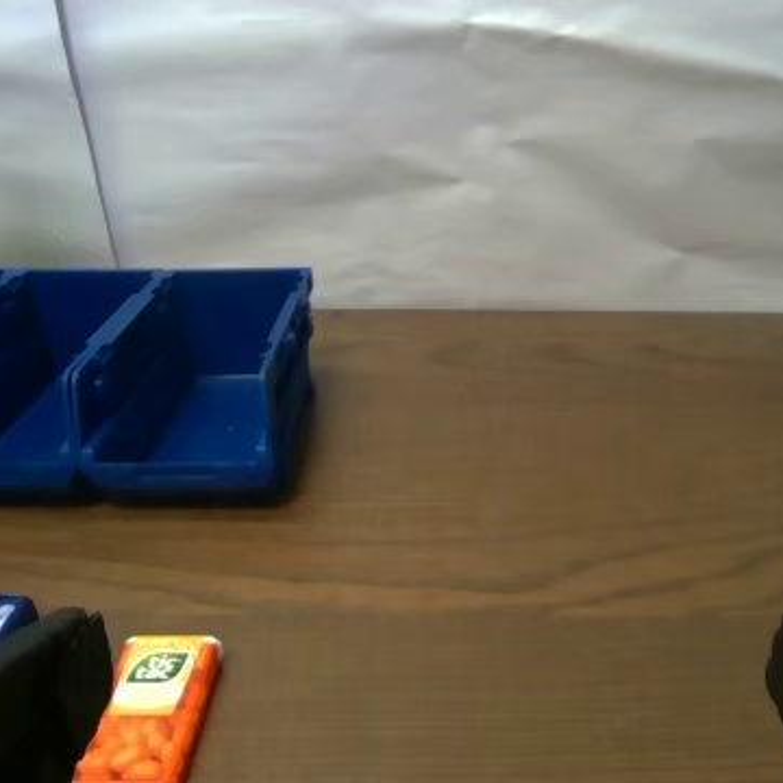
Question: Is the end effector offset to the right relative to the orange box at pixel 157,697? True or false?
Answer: true

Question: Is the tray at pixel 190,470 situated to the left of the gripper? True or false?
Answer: true

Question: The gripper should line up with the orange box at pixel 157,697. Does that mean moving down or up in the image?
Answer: down

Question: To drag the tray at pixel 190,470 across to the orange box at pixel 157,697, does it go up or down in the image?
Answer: down

